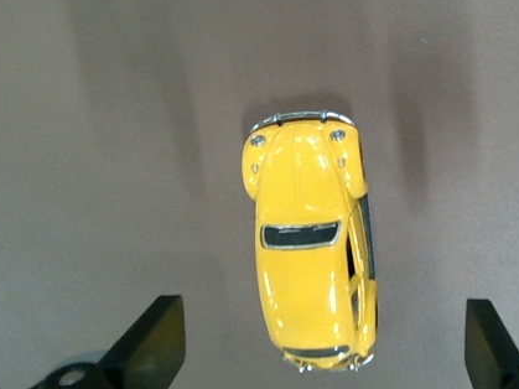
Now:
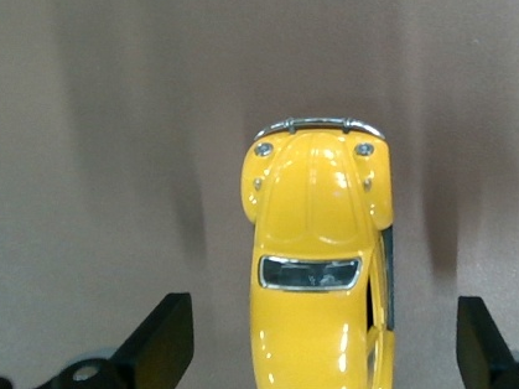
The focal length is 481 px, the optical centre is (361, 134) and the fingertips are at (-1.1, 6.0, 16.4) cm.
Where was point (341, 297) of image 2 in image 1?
[326, 252]
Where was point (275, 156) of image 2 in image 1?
[267, 145]
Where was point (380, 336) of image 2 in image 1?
[362, 282]
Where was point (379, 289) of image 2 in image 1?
[358, 244]
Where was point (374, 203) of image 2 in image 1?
[349, 177]
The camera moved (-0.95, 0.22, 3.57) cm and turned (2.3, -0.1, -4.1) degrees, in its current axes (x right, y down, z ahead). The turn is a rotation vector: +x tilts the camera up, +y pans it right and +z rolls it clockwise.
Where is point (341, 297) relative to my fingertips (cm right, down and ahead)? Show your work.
Match in image 1: (326, 252)
Lens distortion: small
Corrected for the turn = (326, 252) rotated by (-2.3, 0.1, 4.1) degrees = (317, 270)
Disparity in y = 270 - 297 = -27 px
Pixels from centre = 270 - 134 = 136 px
Depth = (focal length * move down - pixels from centre * move ahead) / disparity = (481 * 0.22 - 136 * 3.57) / (-27) = (105.82 - 485.52) / (-27) = -379.7 / (-27) = 14.1 cm
Right of the camera = (x - centre x) * depth / focal length = (341 - 361) * 14.1 / 481 = -0.6 cm
Down from the camera = (y - centre y) * depth / focal length = (297 - 134) * 14.1 / 481 = 4.8 cm
Offset = (right, down, depth) - fingertips = (-0.6, 4.8, 14.1) - (-1.1, 6.0, 16.4) = (0.5, -1.2, -2.3) cm
Between the fingers? maybe
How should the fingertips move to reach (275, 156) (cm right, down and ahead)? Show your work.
Match in image 1: (267, 145)
Lens distortion: small
Corrected for the turn = (267, 145) rotated by (-2.3, 0.1, 4.1) degrees = (266, 158)
Disparity in x = 266 - 275 = -9 px, too small to triangulate
Estimated depth: about 14.7 cm
Right of the camera = (x - centre x) * depth / focal length = (275 - 361) * 14.7 / 481 = -2.6 cm
Down from the camera = (y - centre y) * depth / focal length = (156 - 134) * 14.7 / 481 = 0.7 cm
Offset = (right, down, depth) - fingertips = (-2.6, 0.7, 14.7) - (-1.1, 6.0, 16.4) = (-1.5, -5.3, -1.7) cm
Between the fingers? no
